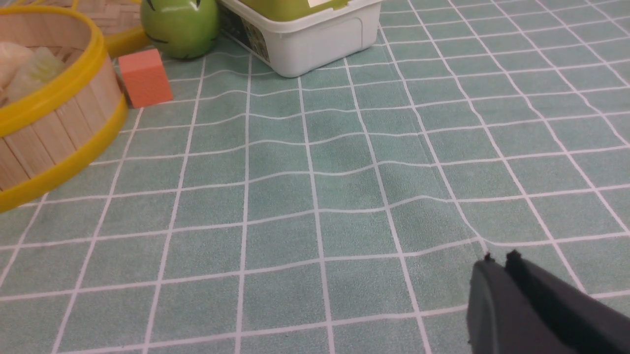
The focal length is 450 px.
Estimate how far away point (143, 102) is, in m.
0.400
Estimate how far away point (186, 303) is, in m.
0.250
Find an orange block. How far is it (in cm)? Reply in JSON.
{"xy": [143, 72], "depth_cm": 38.3}
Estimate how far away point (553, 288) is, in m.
0.093
